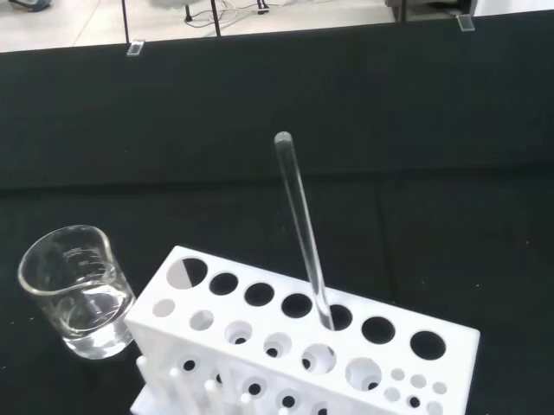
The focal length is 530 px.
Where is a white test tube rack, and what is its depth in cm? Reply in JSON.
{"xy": [229, 346], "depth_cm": 34.5}
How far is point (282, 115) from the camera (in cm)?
66.6
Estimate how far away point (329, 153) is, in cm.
60.5
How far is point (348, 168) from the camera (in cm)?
58.4
